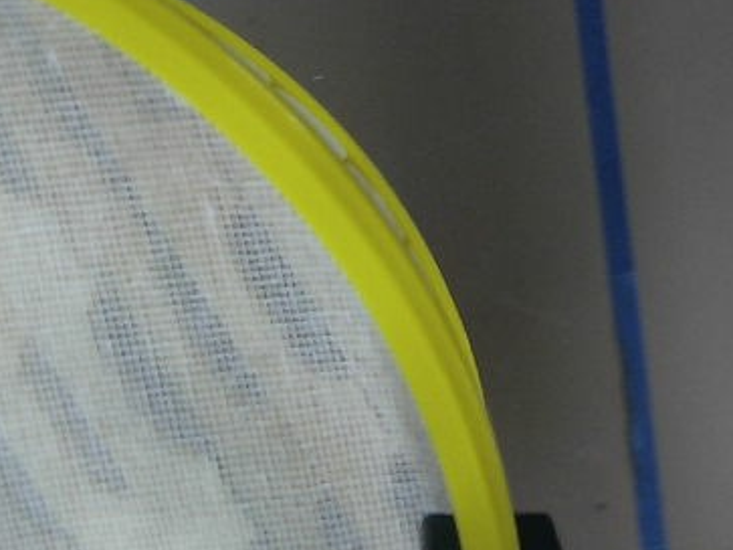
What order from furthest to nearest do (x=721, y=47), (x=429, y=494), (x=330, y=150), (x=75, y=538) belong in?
1. (x=721, y=47)
2. (x=75, y=538)
3. (x=429, y=494)
4. (x=330, y=150)

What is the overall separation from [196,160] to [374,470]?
0.190 feet

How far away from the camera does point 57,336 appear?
0.548 feet

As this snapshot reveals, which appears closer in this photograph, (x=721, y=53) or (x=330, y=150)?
(x=330, y=150)

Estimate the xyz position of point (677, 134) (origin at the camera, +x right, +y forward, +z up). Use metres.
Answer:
(0.114, 0.333, 0.051)

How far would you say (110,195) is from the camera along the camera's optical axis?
0.156 m

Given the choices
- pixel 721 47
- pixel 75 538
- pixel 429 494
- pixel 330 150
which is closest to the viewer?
pixel 330 150

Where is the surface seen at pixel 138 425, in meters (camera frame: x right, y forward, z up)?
(-0.040, 0.169, -0.026)

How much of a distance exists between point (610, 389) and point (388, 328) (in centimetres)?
24.0

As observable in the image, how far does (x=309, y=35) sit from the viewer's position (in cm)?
33.4

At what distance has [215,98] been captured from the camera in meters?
0.117

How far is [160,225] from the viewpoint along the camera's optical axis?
15.5 cm

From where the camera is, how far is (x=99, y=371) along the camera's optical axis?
0.167 meters

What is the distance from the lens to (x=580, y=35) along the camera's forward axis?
0.331 m

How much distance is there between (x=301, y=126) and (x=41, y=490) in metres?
0.093

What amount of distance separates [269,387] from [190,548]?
3.6cm

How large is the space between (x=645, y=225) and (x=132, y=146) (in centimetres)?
23.3

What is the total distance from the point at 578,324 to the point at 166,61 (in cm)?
25.2

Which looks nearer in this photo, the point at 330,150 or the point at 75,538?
the point at 330,150

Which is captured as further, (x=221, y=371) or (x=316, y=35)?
(x=316, y=35)

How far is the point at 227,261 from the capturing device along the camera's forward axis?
6.04 inches

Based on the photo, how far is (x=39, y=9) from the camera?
0.145 meters

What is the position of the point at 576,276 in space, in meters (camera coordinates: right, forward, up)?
(0.077, 0.340, 0.000)
